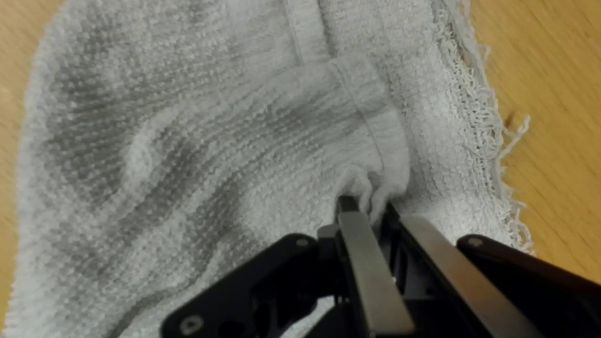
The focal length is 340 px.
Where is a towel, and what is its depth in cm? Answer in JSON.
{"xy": [282, 141], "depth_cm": 16.8}
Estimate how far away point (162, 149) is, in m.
0.154
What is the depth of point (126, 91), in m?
0.159
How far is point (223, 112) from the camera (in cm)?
16.1
